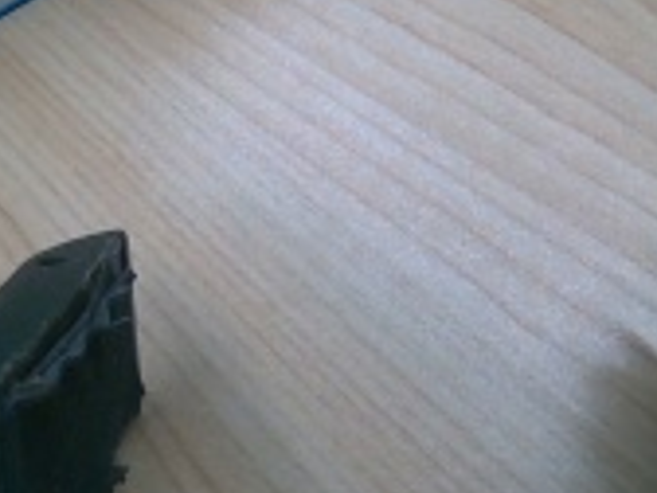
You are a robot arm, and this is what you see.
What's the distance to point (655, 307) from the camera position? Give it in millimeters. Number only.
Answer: 111
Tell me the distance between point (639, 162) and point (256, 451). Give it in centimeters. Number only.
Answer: 6.8
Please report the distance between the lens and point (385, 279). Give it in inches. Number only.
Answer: 4.5
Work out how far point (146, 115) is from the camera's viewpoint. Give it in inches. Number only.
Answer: 5.0
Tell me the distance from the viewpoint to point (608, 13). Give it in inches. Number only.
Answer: 5.3
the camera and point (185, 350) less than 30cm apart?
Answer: Yes
